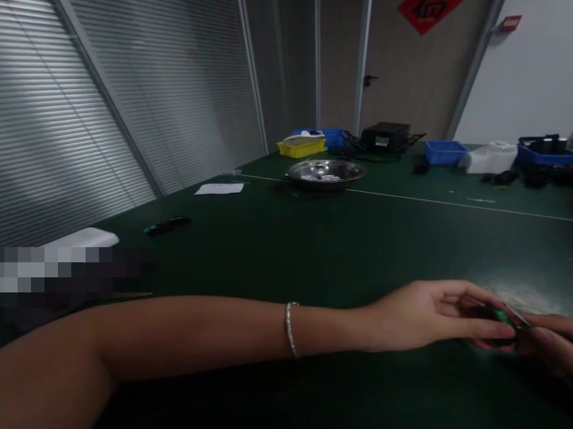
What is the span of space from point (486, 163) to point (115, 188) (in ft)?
5.889

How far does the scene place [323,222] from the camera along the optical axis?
1.811 feet

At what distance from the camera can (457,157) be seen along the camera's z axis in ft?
2.368

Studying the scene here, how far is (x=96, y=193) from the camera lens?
1549 millimetres

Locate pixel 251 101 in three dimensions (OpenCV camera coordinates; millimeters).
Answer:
(-276, -1219, 2171)

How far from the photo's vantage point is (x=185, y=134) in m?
1.812

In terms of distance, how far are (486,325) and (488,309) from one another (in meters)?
0.027

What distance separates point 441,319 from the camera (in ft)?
0.659

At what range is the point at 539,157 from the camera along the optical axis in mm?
649

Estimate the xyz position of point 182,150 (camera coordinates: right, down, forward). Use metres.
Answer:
(-0.685, -0.566, 1.812)

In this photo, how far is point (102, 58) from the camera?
4.080 ft

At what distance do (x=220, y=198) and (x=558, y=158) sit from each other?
2.882 feet

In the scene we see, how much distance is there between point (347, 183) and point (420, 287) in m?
0.434

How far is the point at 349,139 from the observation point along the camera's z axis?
957mm

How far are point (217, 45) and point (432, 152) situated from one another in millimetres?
1765

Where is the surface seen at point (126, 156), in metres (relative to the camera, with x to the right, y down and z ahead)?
(-0.897, -0.431, 1.551)

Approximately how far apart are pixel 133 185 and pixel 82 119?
507mm

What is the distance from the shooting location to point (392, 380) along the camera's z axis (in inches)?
8.77
